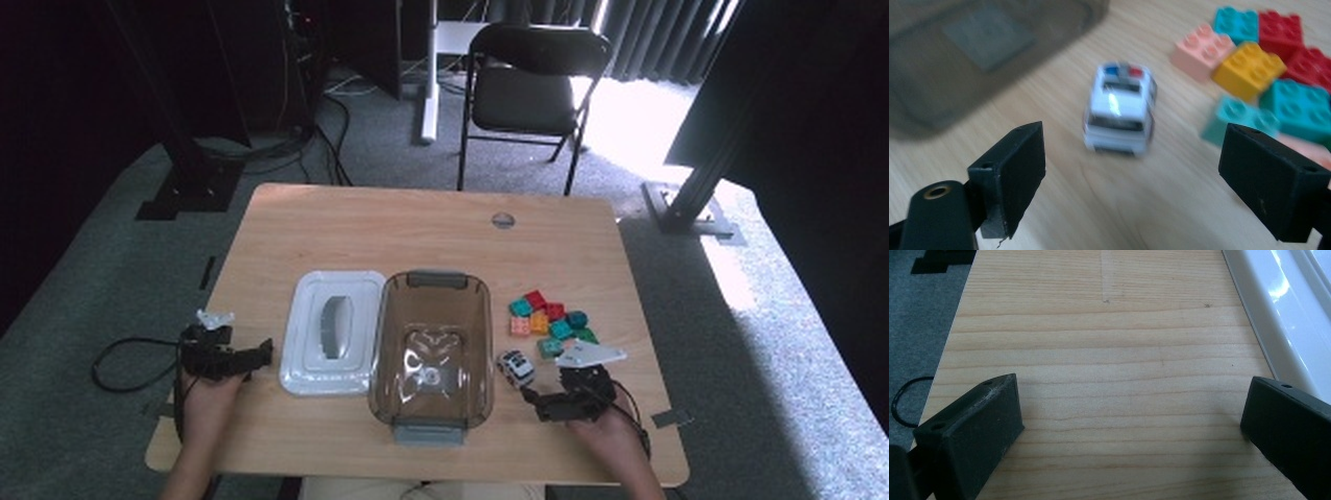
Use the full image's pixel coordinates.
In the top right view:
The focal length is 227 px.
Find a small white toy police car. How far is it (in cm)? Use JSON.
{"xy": [1121, 108], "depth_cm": 11.7}
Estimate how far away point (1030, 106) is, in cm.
16.1
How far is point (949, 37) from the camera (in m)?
0.193
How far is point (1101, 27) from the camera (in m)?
0.200
